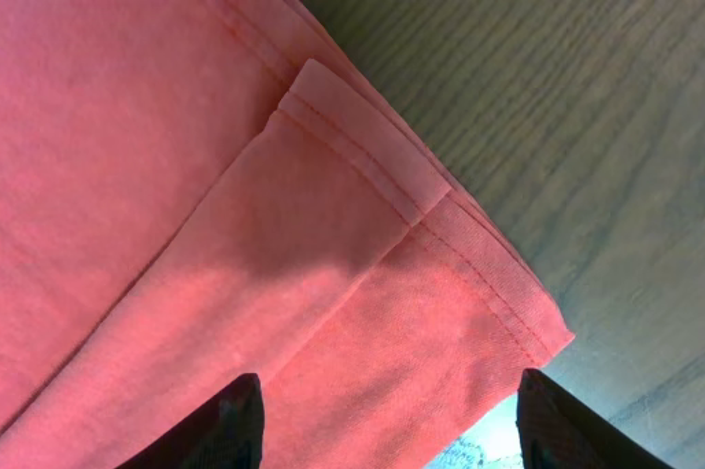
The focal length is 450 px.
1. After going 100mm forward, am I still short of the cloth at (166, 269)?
No.
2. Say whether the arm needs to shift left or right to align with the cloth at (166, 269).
Left.
